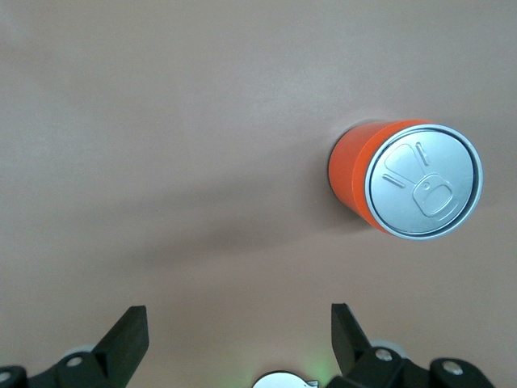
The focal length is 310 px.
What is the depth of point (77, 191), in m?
0.644
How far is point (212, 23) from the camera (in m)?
0.577
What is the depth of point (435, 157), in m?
0.427
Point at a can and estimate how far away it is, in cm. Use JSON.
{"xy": [408, 175], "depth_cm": 43.3}
